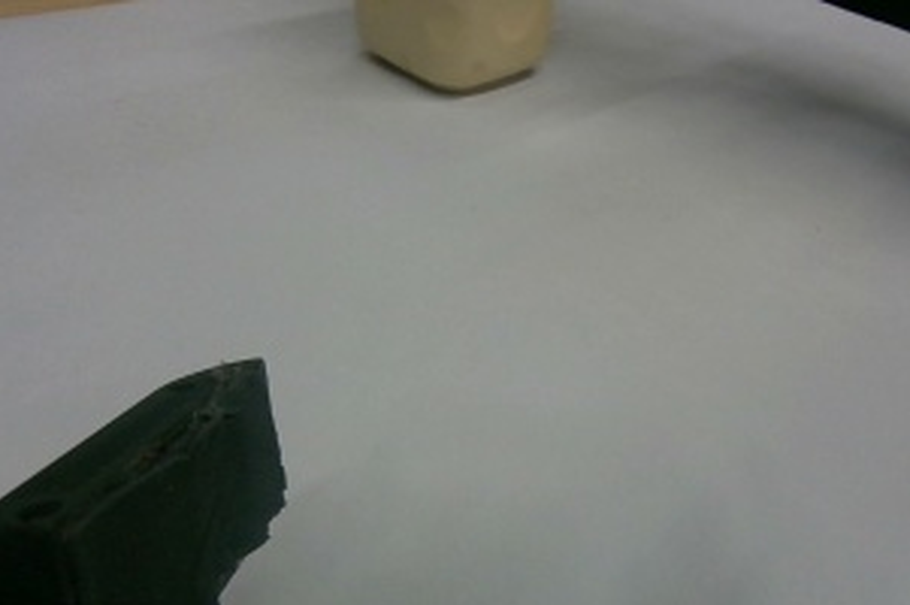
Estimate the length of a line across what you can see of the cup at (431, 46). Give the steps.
Actual size ≈ 9.4 cm
Edges: (364, 46), (545, 46)
Size in pixels = 545 - 364 = 181 px
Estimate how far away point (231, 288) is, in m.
0.21
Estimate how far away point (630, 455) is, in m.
0.18
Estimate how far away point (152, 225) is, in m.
0.23
